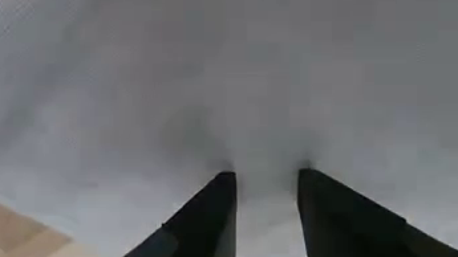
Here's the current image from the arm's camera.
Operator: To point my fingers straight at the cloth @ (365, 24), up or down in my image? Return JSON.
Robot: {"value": "up"}
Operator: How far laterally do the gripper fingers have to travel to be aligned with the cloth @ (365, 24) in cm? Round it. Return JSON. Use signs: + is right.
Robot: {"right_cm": 2}
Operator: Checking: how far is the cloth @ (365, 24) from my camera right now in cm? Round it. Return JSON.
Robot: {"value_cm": 9}
